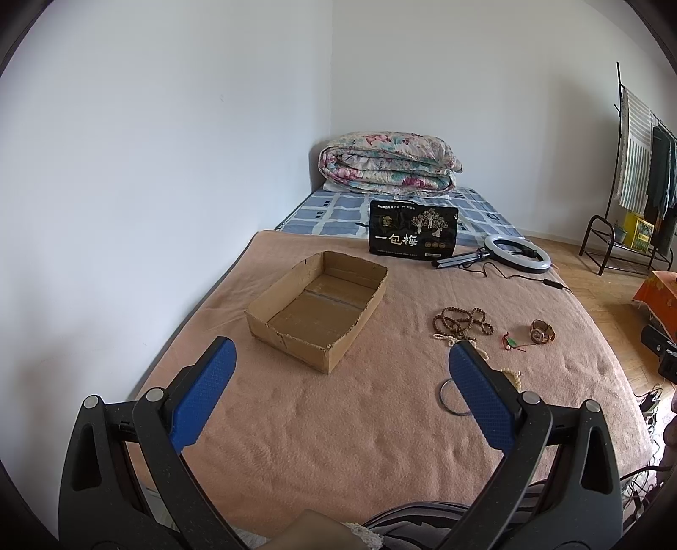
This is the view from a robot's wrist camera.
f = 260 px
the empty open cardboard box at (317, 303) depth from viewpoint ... 52 cm
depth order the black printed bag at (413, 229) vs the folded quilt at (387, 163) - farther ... The folded quilt
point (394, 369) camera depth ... 39 cm
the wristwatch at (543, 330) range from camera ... 42 cm
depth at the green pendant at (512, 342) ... 41 cm
